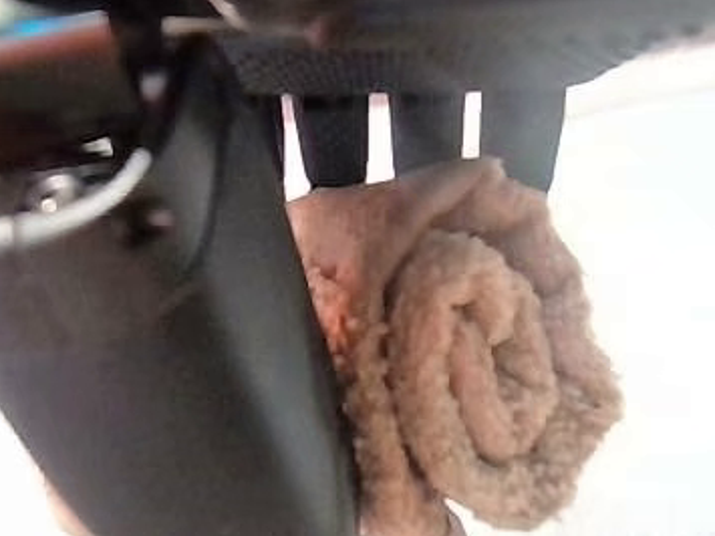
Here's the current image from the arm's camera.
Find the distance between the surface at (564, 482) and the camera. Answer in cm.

9.2 cm

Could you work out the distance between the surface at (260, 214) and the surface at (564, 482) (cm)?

6.1 cm

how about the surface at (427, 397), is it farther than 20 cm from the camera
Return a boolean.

false

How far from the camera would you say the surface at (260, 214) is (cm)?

6.9 cm

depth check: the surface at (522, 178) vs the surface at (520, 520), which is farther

the surface at (522, 178)

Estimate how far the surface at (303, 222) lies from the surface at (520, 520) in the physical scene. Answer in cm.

5.7 cm

